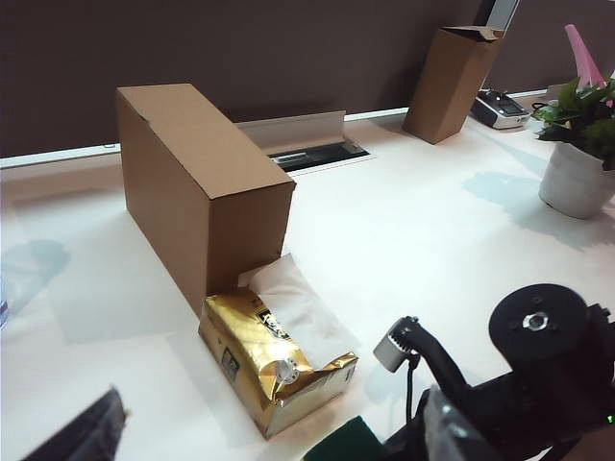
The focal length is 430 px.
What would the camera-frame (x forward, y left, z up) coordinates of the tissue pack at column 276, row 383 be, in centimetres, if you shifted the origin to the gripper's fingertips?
[28.1, 2.5, -9.3]
